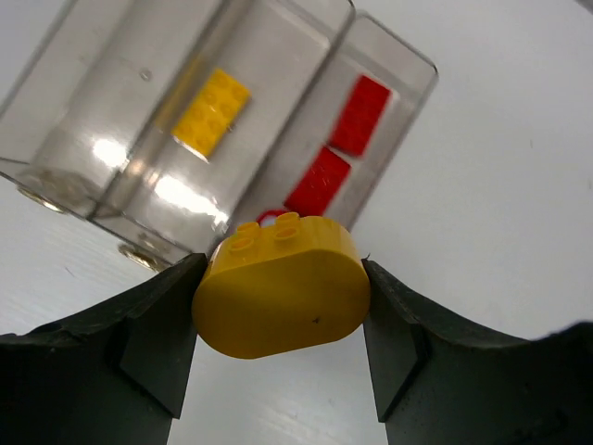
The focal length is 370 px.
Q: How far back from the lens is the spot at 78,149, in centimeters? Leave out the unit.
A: 29.0
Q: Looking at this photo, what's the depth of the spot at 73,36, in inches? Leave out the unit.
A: 11.3
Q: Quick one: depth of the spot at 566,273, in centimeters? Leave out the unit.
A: 37.2
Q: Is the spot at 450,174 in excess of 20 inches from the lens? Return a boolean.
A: false
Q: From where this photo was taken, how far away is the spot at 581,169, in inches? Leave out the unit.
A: 14.6
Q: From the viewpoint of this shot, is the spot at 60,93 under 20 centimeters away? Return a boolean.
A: false
